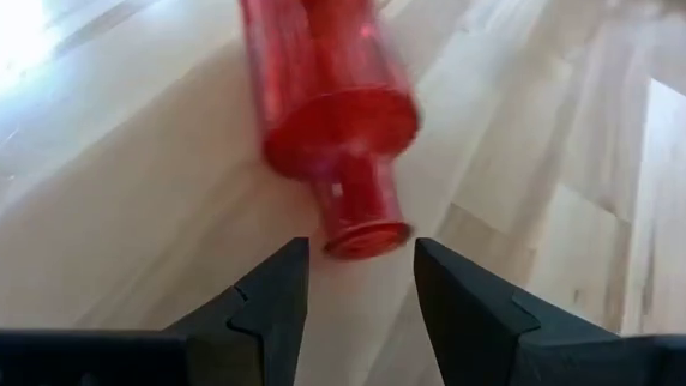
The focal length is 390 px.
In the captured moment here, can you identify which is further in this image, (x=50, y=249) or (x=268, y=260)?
(x=50, y=249)

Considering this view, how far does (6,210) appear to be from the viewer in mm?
127

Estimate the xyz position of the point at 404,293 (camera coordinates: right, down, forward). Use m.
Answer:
(0.024, 0.038, 0.150)

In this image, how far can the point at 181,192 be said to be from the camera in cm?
14.6

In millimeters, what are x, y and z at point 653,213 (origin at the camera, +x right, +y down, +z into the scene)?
(164, 11, 208)

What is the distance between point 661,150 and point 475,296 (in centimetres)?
24.0

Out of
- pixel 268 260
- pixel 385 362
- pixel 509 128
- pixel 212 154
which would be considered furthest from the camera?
pixel 509 128

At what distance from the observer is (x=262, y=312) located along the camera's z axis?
0.211 ft

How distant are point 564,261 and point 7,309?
211 millimetres

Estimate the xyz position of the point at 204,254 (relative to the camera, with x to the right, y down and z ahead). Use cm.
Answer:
(-5.0, 2.2, 13.8)

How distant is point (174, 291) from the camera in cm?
12.9

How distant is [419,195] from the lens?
17.5 centimetres

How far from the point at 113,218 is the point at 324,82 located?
3.52 inches

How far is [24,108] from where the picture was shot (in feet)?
0.478

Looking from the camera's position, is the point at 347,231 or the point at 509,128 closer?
the point at 347,231

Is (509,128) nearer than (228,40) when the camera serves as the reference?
No

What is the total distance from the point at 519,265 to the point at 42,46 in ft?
0.745

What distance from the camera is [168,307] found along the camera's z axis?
0.126 m

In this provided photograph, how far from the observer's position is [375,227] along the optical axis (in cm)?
11.5

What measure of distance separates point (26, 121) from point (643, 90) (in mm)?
349

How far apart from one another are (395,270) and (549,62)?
0.622 feet

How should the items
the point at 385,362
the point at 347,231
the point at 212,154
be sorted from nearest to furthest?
1. the point at 347,231
2. the point at 385,362
3. the point at 212,154

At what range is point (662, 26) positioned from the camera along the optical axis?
12.58 inches
